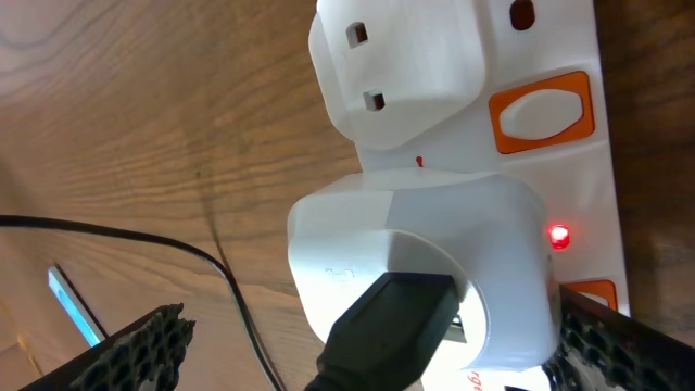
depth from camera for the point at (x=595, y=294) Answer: About 93 mm from the camera.
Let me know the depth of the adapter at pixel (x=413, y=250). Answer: Approximately 73 mm.
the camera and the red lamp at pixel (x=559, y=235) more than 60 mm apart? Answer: yep
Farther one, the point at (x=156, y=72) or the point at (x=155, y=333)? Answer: The point at (x=156, y=72) is farther.
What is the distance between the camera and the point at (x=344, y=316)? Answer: About 64 mm from the camera.
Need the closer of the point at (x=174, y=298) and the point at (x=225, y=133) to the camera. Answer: Looks like the point at (x=225, y=133).
